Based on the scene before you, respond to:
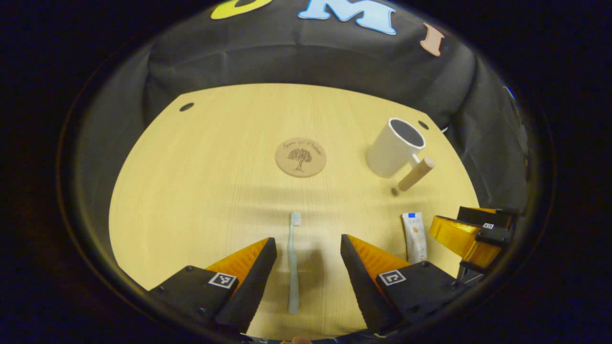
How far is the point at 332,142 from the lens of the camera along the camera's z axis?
1.000 ft

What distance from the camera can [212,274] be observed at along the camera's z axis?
6.4 centimetres

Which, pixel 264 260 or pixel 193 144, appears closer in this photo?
pixel 264 260

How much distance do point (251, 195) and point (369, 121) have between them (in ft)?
1.160

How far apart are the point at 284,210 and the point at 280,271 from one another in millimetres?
103

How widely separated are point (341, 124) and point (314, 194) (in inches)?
8.26

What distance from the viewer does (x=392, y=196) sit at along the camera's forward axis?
252 mm

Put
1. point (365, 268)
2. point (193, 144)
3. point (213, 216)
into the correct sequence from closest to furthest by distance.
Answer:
point (365, 268), point (213, 216), point (193, 144)

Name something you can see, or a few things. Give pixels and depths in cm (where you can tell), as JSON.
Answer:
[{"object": "toothpaste", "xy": [415, 237]}, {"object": "round cork coaster", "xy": [300, 157]}, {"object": "pale toothbrush", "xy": [293, 262], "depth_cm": 17.4}, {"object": "wooden desktop", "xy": [201, 200], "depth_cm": 21.1}, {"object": "cup", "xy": [396, 148], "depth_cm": 21.0}]

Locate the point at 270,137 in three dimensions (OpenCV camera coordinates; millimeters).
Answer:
(-70, -88, 292)

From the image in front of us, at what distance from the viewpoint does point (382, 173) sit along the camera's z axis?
26.4cm

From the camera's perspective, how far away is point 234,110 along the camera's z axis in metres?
0.332

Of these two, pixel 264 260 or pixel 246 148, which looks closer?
pixel 264 260

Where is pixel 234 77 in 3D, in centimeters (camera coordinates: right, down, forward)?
(-25.3, -40.0, 39.6)

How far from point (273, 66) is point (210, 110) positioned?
0.261 metres

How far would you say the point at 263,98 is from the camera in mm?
369

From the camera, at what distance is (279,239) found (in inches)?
7.67

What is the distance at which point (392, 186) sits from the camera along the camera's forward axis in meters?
0.264
